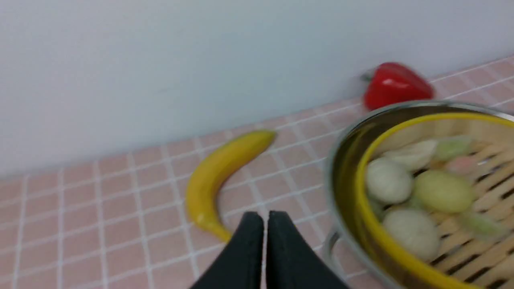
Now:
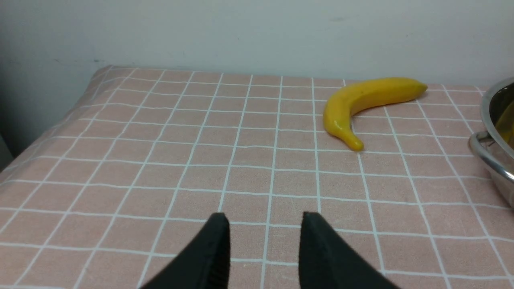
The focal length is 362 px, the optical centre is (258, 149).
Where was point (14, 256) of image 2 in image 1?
out of view
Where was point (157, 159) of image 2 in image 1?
out of view
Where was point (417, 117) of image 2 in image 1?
[275, 170]
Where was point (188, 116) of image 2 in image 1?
[40, 253]
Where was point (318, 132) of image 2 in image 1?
[188, 226]
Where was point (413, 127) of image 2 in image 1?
[275, 186]
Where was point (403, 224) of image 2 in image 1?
out of view
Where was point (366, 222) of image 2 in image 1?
out of view
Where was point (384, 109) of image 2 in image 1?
[244, 170]
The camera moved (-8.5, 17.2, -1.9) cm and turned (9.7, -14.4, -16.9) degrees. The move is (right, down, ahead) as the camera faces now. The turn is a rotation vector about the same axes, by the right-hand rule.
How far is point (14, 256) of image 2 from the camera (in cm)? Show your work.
In image 1: out of view, so can't triangulate
Depth ≈ 29.2 cm
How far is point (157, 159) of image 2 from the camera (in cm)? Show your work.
In image 1: out of view, so can't triangulate
Depth ≈ 39.4 cm
